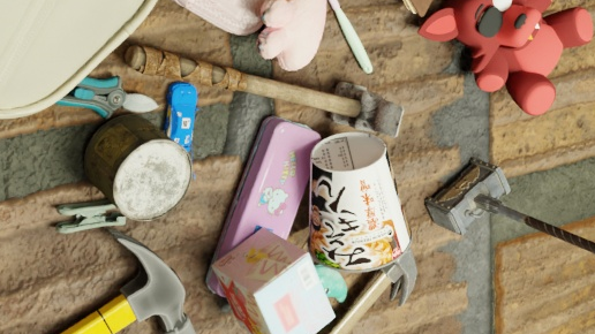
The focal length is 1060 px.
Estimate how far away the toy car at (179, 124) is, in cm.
113.3
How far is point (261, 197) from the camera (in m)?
1.201
